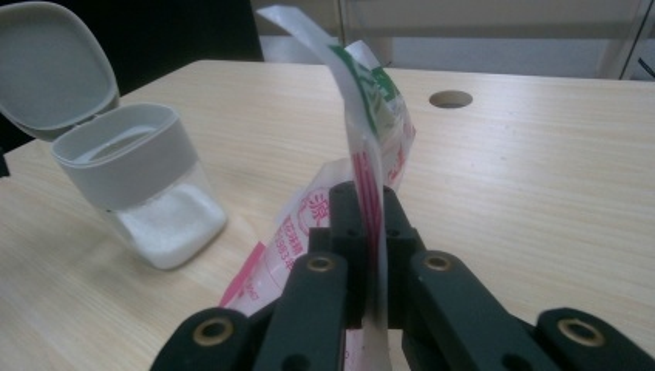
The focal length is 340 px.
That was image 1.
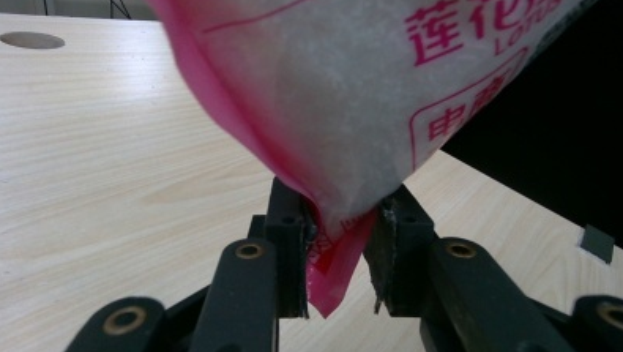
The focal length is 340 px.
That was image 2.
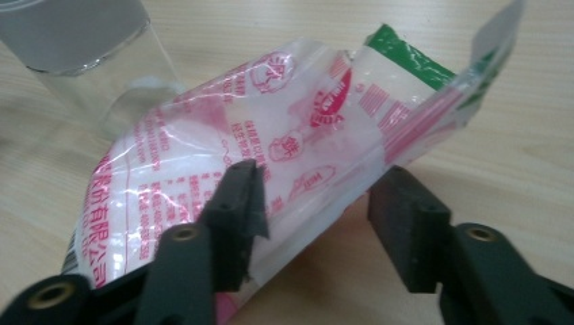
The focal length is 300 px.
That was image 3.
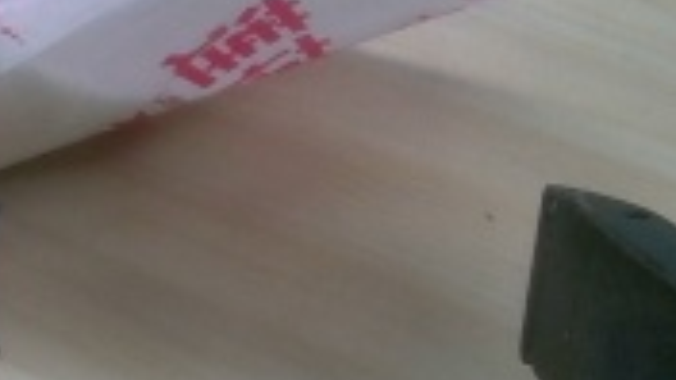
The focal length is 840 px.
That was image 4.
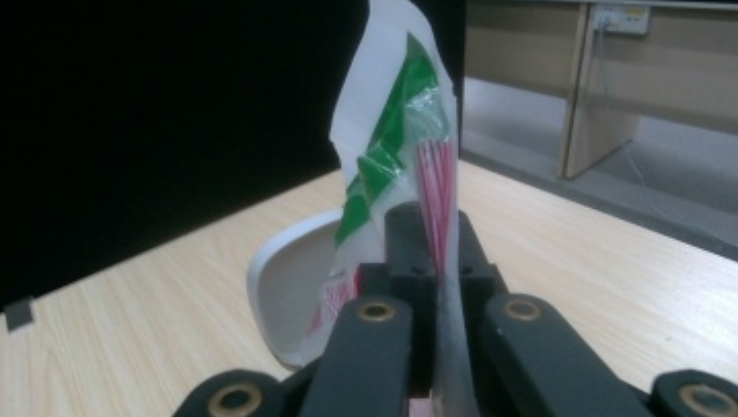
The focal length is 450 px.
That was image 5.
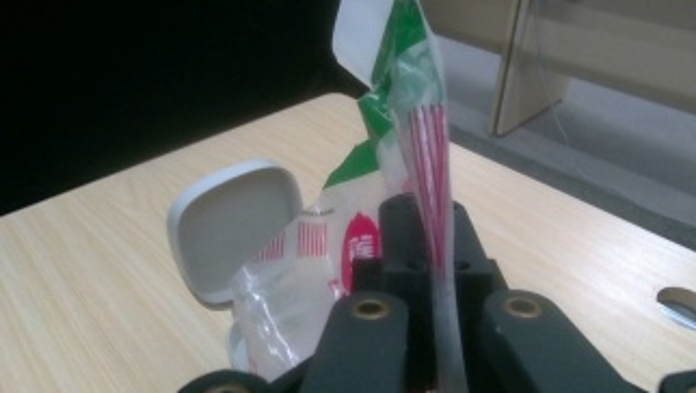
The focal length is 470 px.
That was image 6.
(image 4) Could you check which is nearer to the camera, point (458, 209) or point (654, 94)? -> Point (458, 209).
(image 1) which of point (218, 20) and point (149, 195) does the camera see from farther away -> Point (218, 20).
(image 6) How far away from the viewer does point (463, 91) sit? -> 2379 millimeters.
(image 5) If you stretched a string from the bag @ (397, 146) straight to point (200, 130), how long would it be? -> 540 millimeters.
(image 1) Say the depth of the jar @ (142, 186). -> 213 millimeters.
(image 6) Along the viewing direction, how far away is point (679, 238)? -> 1490 millimeters.
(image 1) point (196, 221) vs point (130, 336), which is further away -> Point (196, 221).
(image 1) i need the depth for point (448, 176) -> 294 millimeters.
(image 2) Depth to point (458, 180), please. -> 298 millimeters.
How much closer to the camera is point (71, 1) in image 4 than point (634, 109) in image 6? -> 2119 millimeters.
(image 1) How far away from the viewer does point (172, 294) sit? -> 241 millimeters.
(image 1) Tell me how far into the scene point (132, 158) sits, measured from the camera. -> 202 millimeters.
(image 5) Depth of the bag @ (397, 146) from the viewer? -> 122 millimeters.
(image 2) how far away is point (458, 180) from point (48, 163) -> 296 millimeters.
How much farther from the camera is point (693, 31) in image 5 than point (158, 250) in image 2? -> 1194 millimeters.
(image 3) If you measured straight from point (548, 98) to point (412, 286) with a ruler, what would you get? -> 195 millimeters.
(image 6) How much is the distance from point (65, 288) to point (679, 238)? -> 1720 millimeters.
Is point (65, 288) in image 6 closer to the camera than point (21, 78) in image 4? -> No.
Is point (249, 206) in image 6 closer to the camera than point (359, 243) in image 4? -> No.
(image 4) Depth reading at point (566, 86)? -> 218 millimeters.
